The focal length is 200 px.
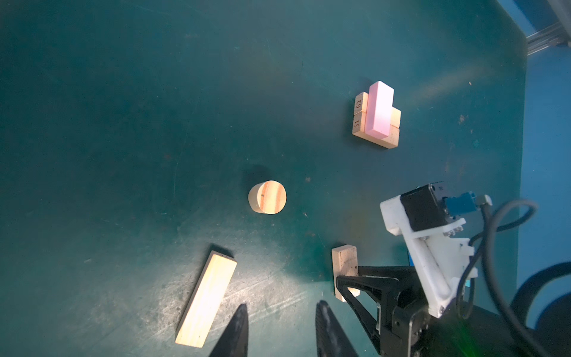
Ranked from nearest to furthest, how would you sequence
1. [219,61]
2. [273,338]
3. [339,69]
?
[219,61] < [273,338] < [339,69]

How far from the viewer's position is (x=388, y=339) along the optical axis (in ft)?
0.515

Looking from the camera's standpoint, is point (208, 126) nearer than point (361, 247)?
Yes

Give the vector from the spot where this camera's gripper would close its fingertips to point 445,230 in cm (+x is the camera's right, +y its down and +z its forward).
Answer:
(11.5, -2.7, 4.5)

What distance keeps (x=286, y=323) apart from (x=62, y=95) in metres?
0.278

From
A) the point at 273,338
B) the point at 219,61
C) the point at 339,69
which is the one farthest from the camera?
the point at 339,69

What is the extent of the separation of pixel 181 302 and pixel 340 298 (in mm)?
174

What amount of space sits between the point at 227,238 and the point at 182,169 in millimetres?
75

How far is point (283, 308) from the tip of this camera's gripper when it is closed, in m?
0.149

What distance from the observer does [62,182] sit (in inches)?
5.86

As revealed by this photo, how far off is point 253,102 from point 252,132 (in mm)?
31

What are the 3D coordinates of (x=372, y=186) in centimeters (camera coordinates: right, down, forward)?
(12.9, -1.0, 28.6)

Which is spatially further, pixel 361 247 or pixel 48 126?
pixel 361 247

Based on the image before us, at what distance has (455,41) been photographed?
37.5cm

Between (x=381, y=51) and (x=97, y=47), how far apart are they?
0.331 m

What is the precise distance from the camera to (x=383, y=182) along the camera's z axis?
29.5 centimetres

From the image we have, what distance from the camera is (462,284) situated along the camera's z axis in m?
0.141

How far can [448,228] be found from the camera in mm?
139

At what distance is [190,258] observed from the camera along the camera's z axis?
186mm

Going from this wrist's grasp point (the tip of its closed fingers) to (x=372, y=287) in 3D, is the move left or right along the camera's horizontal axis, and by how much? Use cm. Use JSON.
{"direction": "right", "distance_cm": 8.6}

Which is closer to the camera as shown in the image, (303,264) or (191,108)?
(191,108)

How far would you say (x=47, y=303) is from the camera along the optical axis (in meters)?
0.145

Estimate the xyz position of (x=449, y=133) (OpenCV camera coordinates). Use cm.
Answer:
(31.1, -10.4, 36.9)

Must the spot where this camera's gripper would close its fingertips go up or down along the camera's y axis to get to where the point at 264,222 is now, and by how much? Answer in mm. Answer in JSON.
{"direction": "up", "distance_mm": 22}

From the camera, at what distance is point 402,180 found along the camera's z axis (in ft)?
1.027

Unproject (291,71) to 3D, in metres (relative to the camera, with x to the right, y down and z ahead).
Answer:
(0.010, -0.132, 0.230)

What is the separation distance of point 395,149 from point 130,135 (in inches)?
13.07
